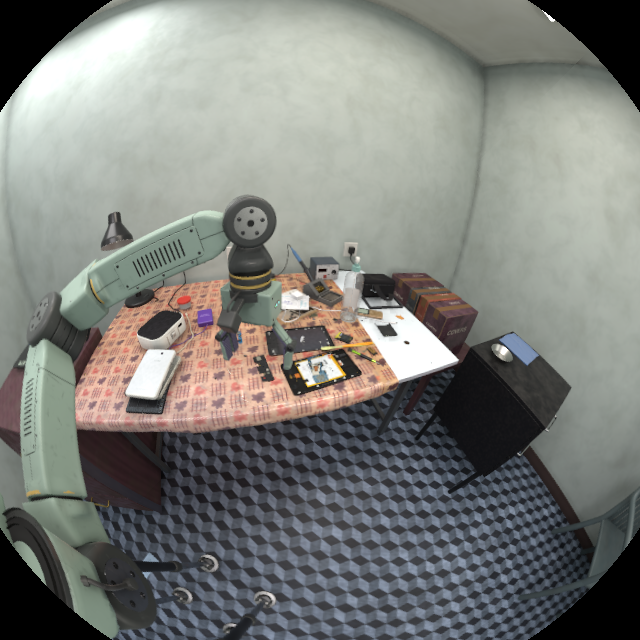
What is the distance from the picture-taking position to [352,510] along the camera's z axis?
852 millimetres

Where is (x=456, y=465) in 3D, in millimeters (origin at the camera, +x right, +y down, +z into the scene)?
(828, 883, 1027)

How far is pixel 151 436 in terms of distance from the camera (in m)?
0.897

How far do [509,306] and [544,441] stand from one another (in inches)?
39.06

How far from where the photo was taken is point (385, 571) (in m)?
0.559

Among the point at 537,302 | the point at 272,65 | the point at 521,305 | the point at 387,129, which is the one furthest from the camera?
the point at 521,305

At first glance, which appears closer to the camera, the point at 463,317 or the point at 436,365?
the point at 436,365

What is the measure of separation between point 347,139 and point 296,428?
1.615m

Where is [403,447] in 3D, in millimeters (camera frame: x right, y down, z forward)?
(498, 760, 1164)

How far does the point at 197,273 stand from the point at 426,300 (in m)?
1.221

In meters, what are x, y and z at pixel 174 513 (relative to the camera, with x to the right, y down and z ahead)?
(-0.725, 0.965, 0.688)

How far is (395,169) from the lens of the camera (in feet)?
3.485

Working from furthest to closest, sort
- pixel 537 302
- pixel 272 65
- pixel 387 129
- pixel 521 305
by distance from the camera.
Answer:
pixel 521 305 > pixel 537 302 > pixel 387 129 > pixel 272 65

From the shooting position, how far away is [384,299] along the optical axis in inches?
37.42

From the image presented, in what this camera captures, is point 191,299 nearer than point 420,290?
Yes

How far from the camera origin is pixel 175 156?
711mm

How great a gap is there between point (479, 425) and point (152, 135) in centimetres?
195.8

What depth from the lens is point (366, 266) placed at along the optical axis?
1.376 m

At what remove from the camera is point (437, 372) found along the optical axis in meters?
1.133

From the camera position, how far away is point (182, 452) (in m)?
0.994

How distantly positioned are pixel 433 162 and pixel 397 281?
831 mm

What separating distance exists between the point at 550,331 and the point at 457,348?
0.662 m

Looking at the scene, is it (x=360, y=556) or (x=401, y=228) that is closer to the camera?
(x=360, y=556)
